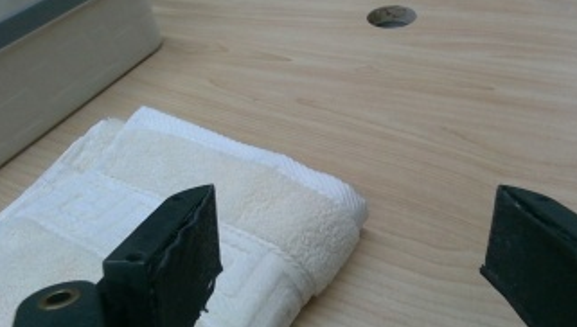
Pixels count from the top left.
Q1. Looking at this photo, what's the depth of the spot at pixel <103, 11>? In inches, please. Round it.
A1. Approximately 14 inches.

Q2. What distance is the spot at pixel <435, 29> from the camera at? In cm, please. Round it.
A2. Approximately 36 centimetres.

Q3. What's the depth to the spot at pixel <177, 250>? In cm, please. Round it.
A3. Approximately 7 centimetres.

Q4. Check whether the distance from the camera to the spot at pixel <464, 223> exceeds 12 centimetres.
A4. Yes.

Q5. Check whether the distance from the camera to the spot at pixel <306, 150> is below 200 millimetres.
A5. No.

